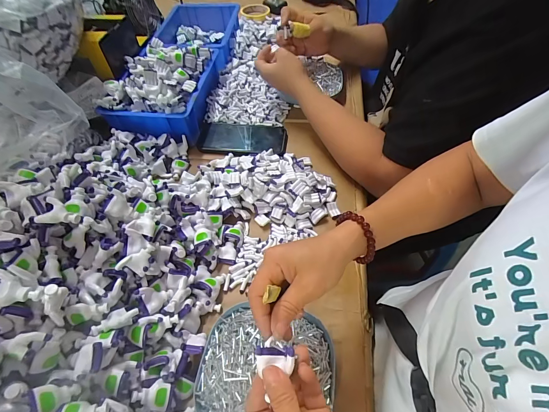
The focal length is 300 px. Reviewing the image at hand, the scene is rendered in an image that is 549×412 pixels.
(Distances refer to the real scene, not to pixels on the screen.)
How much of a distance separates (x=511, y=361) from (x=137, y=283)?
1.199ft

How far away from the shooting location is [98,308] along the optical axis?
0.313 meters

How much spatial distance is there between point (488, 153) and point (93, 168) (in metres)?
0.497

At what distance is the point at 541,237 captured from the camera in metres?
0.170

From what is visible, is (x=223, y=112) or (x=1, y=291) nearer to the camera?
(x=1, y=291)

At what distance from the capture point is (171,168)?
560 millimetres

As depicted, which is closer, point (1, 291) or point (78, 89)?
point (1, 291)

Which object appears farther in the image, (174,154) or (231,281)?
(174,154)

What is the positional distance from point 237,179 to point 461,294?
1.114 ft

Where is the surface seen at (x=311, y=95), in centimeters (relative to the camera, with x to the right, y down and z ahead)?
(6.7, -20.2, 54.3)

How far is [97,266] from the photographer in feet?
1.125

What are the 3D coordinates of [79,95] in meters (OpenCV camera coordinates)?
(-0.380, -0.217, 0.580)

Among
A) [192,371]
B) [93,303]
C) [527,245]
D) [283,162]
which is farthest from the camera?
[283,162]

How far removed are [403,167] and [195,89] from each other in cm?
41.1

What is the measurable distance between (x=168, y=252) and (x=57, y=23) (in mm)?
448

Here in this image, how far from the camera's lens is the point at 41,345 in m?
0.273

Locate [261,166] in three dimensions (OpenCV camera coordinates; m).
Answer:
(-0.022, -0.066, 0.496)

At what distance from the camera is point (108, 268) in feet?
1.144

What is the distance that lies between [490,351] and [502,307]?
27mm

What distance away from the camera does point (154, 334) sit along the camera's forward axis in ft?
1.112

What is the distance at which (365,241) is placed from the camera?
287mm

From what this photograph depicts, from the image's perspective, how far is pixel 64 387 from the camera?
0.887ft

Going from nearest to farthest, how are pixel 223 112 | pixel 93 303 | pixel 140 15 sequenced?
pixel 93 303
pixel 223 112
pixel 140 15
